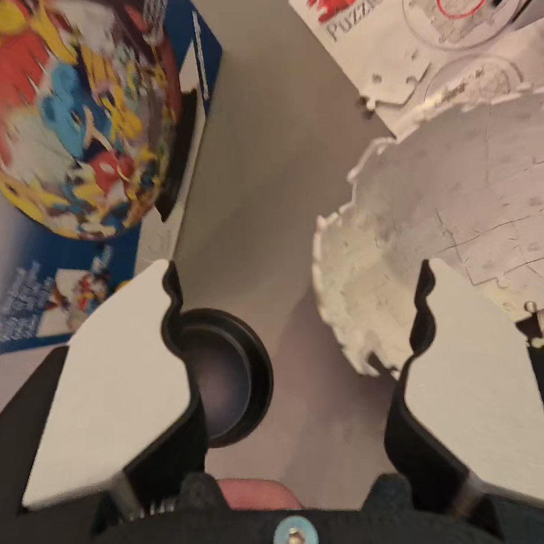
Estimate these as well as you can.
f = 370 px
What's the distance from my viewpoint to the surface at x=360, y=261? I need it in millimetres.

Its depth is about 170mm.

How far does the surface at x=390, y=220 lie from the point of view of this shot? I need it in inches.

Maybe 7in.

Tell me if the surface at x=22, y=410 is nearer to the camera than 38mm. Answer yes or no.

no

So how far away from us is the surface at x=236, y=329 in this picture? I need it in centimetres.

Depth: 23cm.

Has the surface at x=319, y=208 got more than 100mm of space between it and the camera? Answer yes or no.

yes

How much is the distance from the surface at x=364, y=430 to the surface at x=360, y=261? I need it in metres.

Around 0.11m, point to point.

